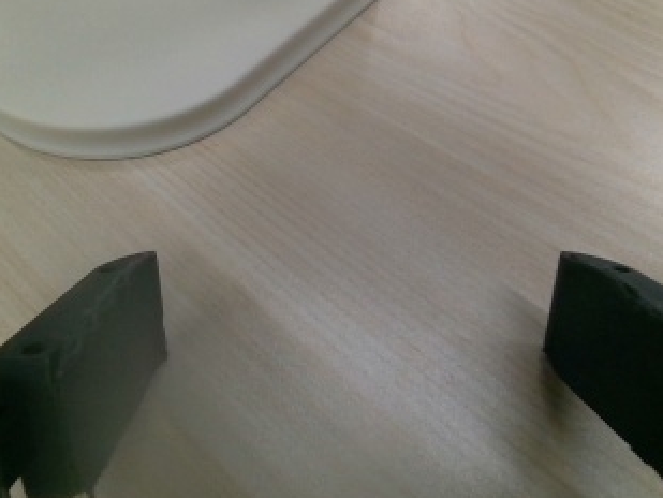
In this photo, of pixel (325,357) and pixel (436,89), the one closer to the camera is pixel (325,357).
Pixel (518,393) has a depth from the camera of 0.103 m.
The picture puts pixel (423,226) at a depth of 0.121 m.
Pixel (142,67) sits 0.135 m from the camera.
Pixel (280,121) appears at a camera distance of 0.137 m.
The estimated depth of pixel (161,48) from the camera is 0.139 m.
